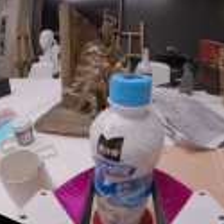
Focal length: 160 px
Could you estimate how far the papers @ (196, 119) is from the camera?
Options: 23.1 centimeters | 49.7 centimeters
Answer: 49.7 centimeters
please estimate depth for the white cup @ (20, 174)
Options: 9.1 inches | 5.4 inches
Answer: 9.1 inches
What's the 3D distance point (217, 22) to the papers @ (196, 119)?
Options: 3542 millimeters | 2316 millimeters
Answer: 2316 millimeters
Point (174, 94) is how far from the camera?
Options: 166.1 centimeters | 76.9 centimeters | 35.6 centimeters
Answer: 76.9 centimeters
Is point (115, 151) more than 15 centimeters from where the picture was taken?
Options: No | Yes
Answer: No
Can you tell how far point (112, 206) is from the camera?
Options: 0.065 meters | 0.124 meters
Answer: 0.124 meters
